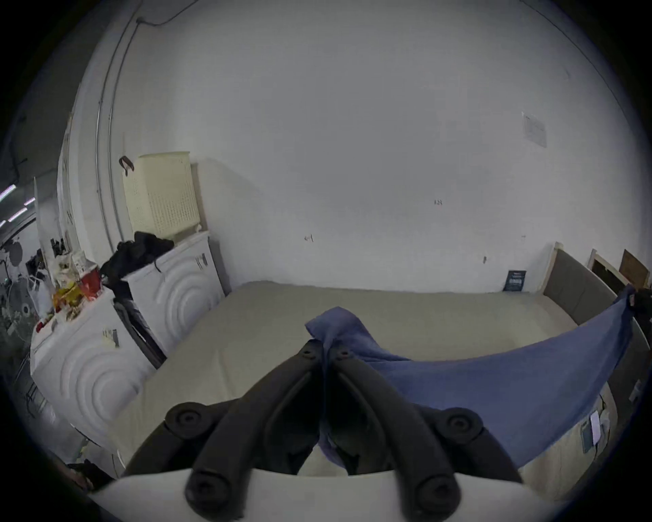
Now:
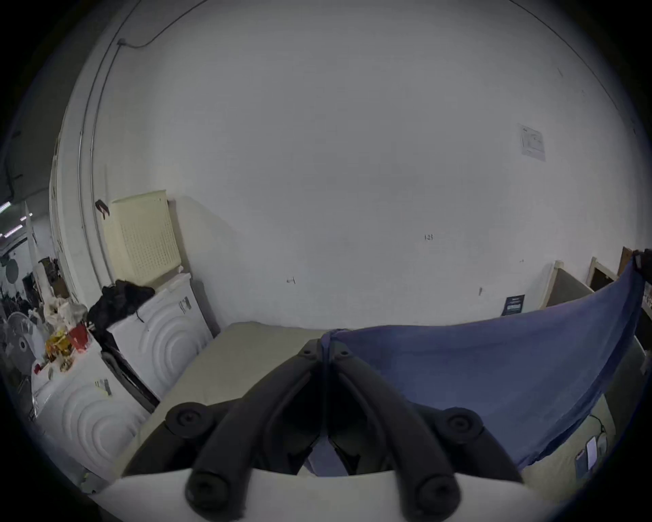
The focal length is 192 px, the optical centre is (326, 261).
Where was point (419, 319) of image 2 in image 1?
[427, 282]
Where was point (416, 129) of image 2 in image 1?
[429, 108]
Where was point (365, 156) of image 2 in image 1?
[383, 127]
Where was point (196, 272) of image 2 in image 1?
[213, 233]
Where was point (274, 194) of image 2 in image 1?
[299, 156]
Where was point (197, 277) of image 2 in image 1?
[213, 237]
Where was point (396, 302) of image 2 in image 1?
[406, 263]
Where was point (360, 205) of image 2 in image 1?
[377, 169]
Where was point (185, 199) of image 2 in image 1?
[209, 162]
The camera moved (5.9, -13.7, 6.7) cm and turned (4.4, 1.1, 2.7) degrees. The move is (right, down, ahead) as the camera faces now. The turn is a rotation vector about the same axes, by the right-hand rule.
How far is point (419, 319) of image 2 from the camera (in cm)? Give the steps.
Same point in image 1: (427, 282)
Lens distortion: too large to triangulate
Depth ~ 89.1 cm
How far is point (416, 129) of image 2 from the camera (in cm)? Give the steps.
Same point in image 1: (429, 108)
Lens distortion: too large to triangulate
Depth ~ 60.2 cm
